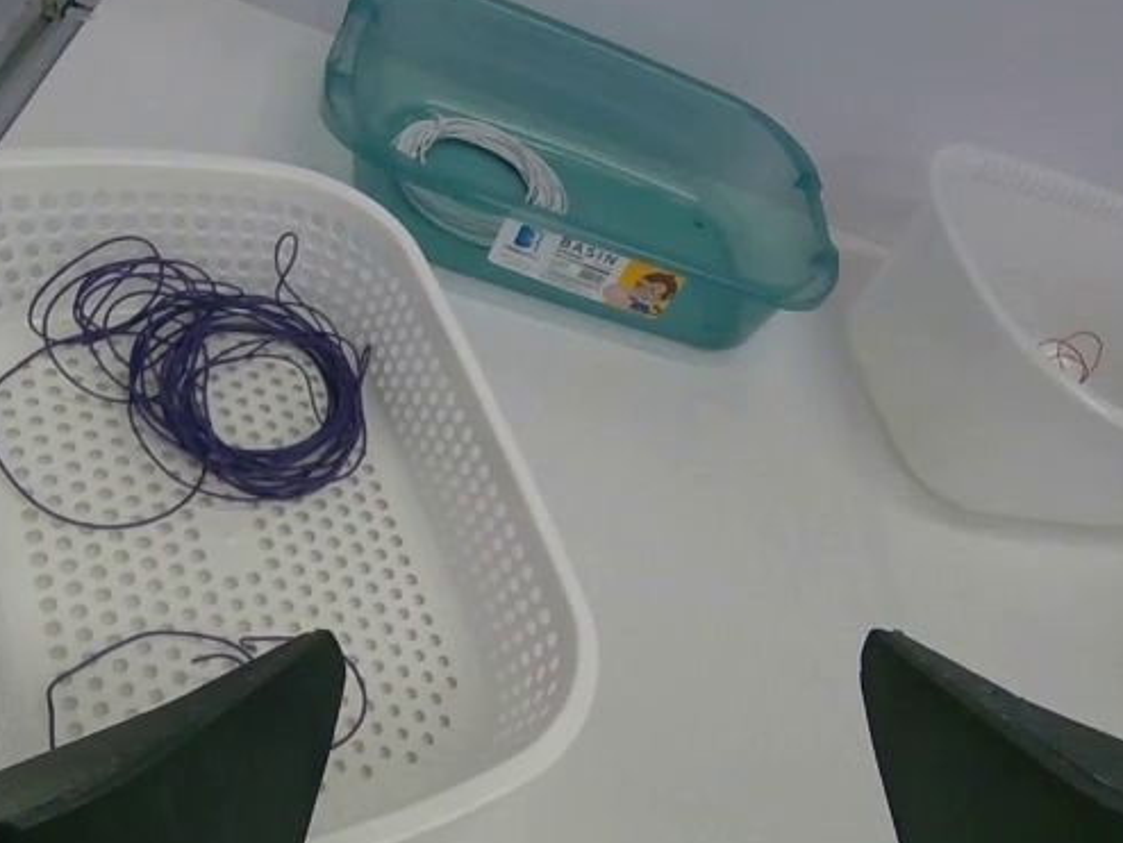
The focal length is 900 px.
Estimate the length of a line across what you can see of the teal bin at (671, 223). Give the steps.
True size ≈ 36.0 cm
Opposite edges: (326, 74), (835, 277)
Apparent size = √((835 − 326)² + (277 − 74)²) = 548 px
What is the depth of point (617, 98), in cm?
71.8
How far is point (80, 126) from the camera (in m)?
0.544
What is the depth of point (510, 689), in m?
0.426
